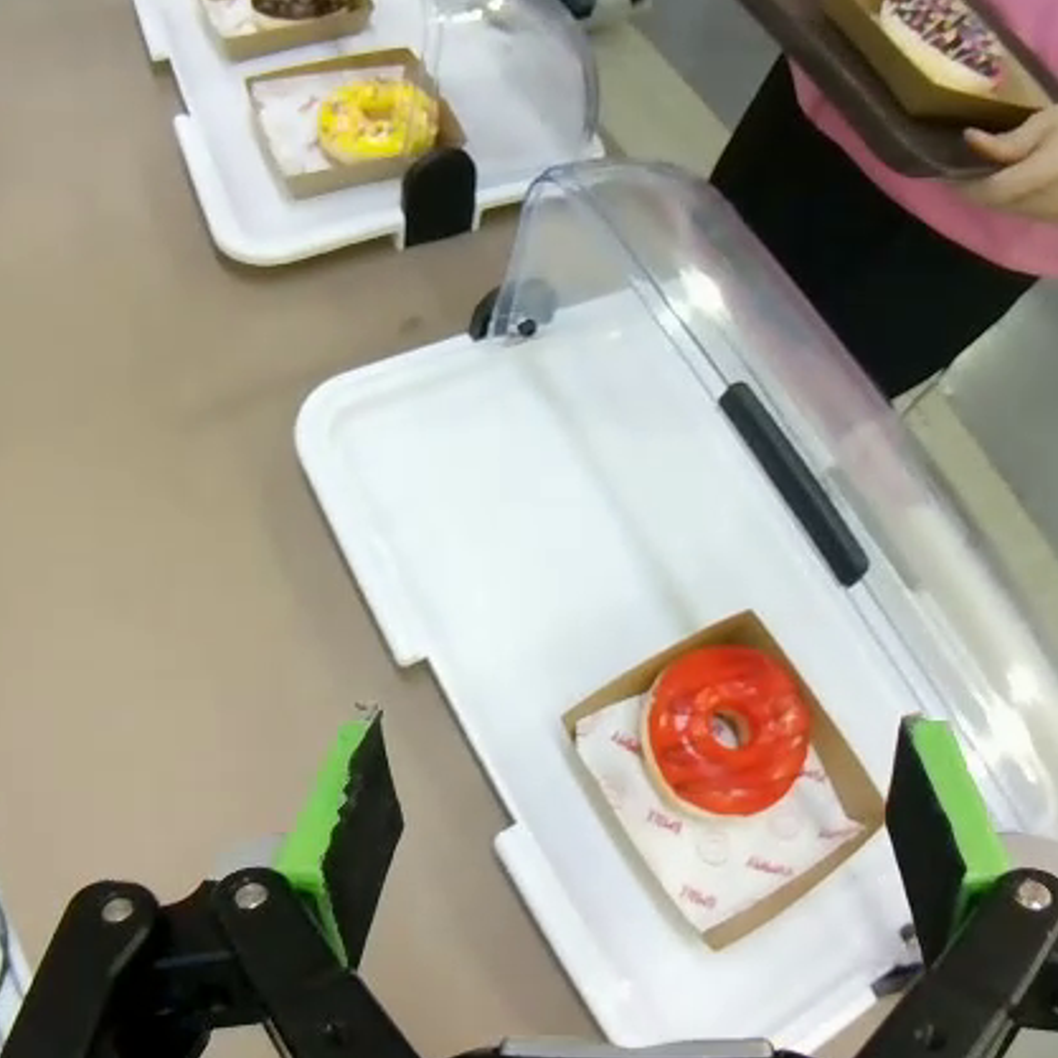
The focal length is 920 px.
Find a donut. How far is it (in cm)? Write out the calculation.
Location: (726, 709)
Edges: (725, 648), (725, 815)
Apparent size = 815 - 648 = 167 px
Real size ≈ 9.0 cm
Depth = focal length · real size / apparent size = 920 · 9.0 / 167 = 49.6 cm
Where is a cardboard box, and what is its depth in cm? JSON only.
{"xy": [742, 630], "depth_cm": 50.2}
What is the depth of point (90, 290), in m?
0.548
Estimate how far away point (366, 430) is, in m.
0.533
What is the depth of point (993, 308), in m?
0.906
